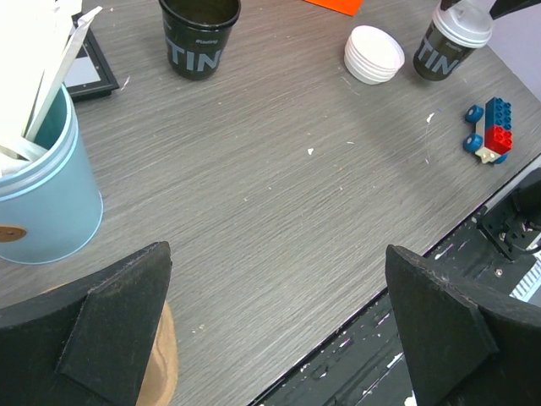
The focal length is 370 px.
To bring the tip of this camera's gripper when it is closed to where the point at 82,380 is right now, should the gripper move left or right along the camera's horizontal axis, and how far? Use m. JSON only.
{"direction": "left", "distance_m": 0.046}

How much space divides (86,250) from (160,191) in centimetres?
9.4

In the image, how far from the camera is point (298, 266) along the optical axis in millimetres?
409

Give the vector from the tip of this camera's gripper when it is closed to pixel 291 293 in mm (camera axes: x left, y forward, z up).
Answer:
(-20, 244, -78)

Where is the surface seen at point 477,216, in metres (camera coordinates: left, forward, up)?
(-0.298, 0.514, -0.020)

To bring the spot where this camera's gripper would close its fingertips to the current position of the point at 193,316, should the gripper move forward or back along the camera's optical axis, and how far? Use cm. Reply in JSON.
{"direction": "forward", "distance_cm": 20.8}

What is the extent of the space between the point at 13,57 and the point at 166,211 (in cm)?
19.5

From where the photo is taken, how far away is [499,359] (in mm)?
70

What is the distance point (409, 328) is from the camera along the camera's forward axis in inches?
4.65

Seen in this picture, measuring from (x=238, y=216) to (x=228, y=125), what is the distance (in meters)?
0.124

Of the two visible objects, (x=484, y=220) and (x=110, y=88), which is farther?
(x=484, y=220)

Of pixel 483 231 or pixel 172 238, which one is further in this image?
pixel 483 231

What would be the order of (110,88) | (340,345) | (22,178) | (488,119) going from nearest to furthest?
(22,178), (340,345), (110,88), (488,119)

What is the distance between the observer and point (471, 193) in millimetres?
530

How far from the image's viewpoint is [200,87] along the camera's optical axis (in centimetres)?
47.5

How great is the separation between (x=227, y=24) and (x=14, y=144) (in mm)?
240

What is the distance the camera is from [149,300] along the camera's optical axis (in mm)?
125

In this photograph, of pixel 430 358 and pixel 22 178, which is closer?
pixel 430 358

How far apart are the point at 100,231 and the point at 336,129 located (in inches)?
12.76

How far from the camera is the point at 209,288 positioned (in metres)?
0.373

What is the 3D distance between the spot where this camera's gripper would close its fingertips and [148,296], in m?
0.052

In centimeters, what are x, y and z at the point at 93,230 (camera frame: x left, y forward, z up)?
(17.1, 35.8, -2.7)

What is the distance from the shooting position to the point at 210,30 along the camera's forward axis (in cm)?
39.2

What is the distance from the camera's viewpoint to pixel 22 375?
0.065 meters

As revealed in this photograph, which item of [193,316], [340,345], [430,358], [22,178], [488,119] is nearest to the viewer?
[430,358]

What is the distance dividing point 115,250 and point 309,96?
32.8 centimetres

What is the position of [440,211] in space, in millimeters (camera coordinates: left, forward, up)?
(-237, 498, -12)
